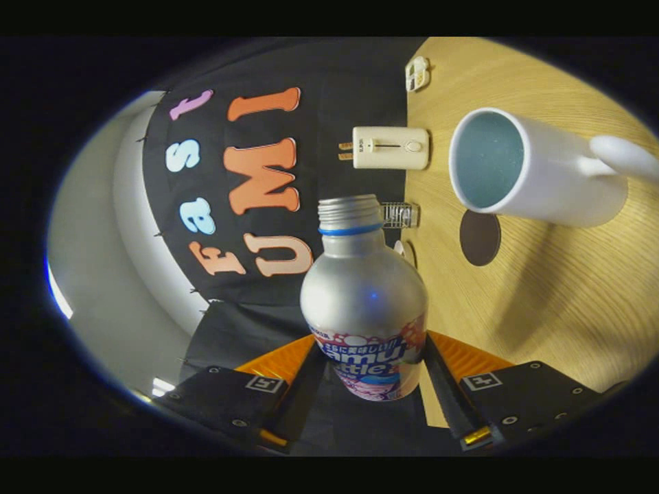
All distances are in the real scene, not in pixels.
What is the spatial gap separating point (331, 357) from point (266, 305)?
1.45 meters

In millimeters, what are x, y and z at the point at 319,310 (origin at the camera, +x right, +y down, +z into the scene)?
(-5, 33, 99)

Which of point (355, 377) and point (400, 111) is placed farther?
point (400, 111)

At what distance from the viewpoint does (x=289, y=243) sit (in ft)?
3.53

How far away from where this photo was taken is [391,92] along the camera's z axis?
1.935 feet

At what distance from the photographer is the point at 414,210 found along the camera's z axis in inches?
22.07

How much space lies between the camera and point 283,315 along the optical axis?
1377 mm

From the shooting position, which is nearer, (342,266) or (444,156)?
(342,266)

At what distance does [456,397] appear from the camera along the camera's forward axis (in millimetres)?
58

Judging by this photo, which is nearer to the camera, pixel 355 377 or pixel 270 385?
pixel 270 385

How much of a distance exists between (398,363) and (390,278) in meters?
0.06

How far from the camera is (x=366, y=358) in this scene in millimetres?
98

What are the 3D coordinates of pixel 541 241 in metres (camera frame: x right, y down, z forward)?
(0.188, -0.008, 0.135)

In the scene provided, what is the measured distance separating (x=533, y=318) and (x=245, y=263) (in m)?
1.22

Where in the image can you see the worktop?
(561, 302)

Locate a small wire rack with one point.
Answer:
(400, 215)

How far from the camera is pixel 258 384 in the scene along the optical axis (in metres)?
0.07

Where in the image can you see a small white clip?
(417,73)

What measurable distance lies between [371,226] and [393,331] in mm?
56

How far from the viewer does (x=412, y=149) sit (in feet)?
1.36
